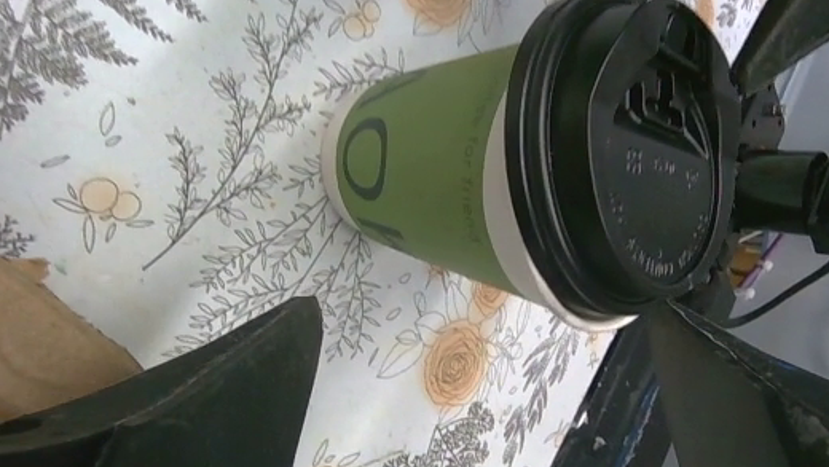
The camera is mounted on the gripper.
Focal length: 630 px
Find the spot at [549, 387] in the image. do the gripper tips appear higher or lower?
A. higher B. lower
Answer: A
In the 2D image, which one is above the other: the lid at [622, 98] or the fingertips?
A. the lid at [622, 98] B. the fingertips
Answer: A
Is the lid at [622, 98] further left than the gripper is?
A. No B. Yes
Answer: A
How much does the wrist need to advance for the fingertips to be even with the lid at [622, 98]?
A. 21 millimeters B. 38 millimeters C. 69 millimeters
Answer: B
